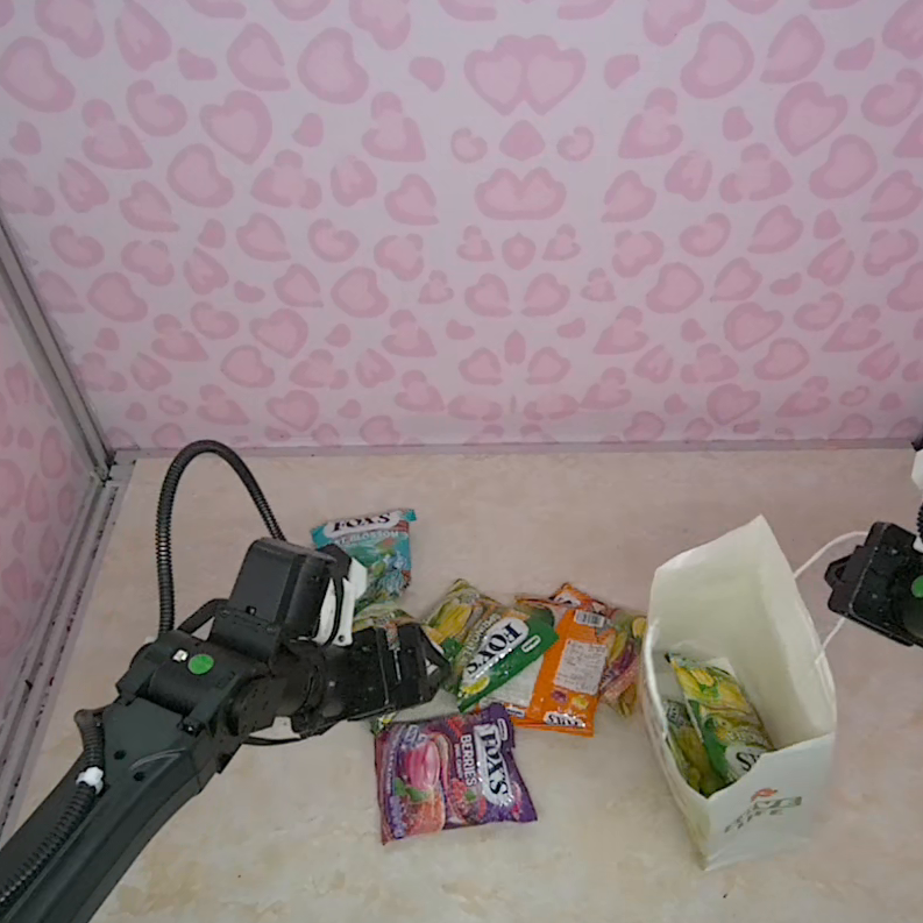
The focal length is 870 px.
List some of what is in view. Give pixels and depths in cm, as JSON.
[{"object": "purple Fox's candy bag", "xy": [434, 772], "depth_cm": 88.8}]
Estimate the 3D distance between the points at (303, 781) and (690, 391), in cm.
72.0
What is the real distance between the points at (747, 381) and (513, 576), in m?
0.427
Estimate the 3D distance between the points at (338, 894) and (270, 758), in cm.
16.3
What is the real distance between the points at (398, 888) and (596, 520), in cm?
53.1
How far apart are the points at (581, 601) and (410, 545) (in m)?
0.230
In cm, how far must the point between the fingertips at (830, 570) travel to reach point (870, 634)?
8.5
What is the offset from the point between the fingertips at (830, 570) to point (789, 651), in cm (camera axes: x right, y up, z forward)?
-0.8, -7.2, 6.5
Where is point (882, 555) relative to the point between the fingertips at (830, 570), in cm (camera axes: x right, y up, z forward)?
-0.9, 1.5, -10.5
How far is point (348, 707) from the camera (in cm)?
68.0
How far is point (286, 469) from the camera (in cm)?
121.9
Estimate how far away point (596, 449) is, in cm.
124.9
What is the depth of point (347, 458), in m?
1.237
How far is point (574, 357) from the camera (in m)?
1.150
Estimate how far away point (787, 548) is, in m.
0.737
